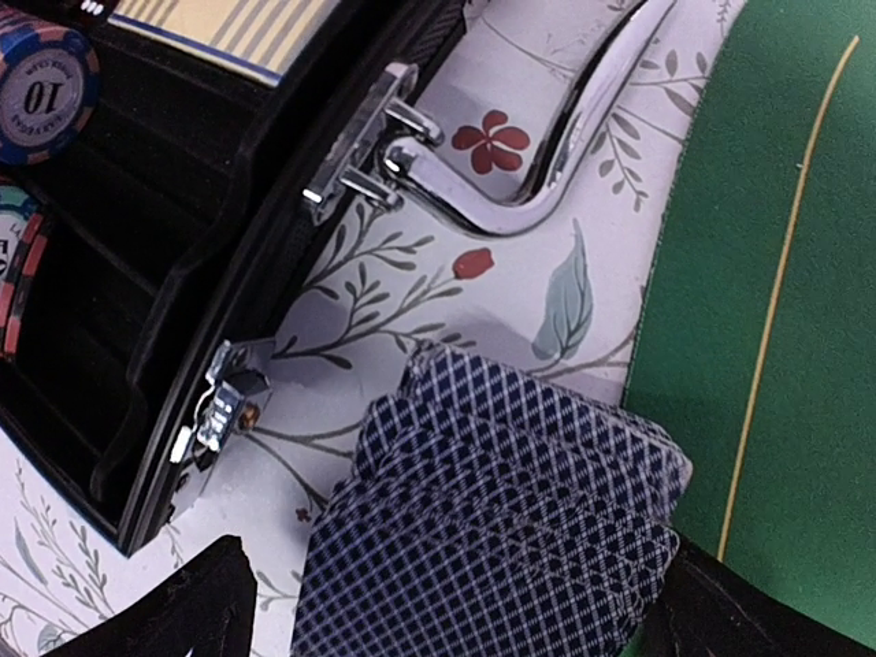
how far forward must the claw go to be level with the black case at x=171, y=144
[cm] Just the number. 4.5
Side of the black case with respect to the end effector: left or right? left
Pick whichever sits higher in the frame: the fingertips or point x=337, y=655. the fingertips
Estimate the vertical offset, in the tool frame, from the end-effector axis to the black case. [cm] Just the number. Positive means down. -8.7
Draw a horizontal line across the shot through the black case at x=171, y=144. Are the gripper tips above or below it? below
